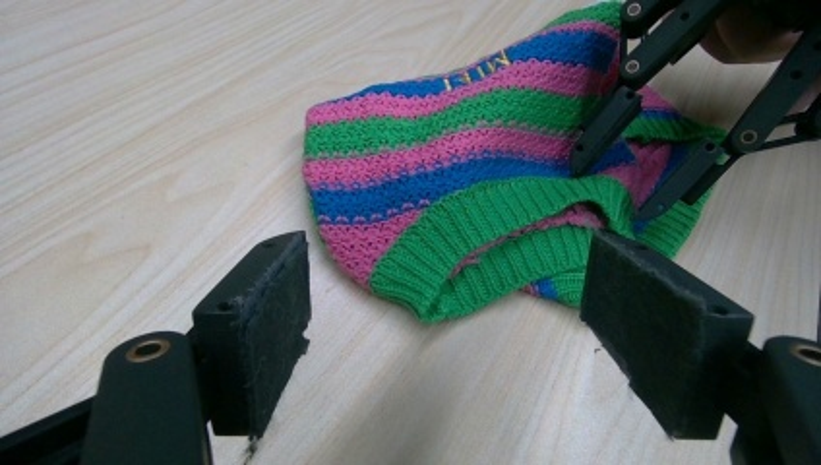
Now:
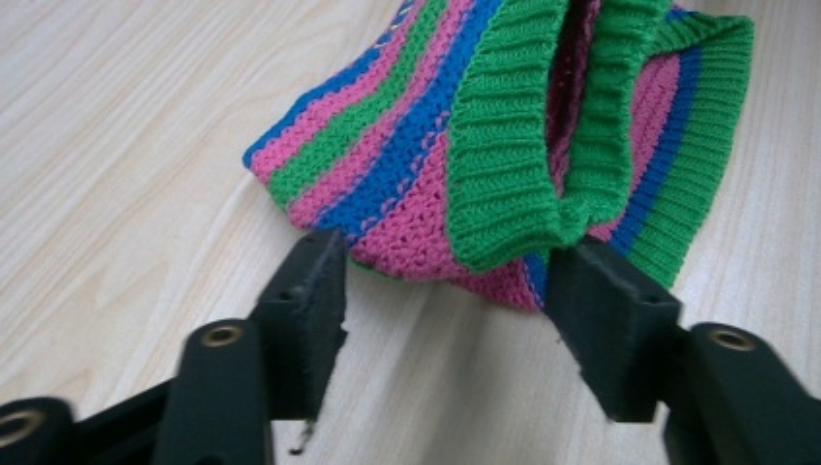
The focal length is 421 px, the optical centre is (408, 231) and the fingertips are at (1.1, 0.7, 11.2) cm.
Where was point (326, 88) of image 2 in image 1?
[390, 87]
